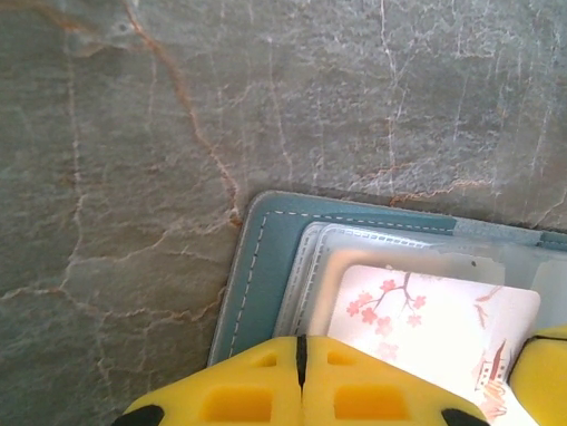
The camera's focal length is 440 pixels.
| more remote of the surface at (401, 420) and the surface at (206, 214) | The surface at (206, 214). |
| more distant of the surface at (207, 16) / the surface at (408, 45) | The surface at (408, 45). |
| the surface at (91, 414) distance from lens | 3.3 inches. |
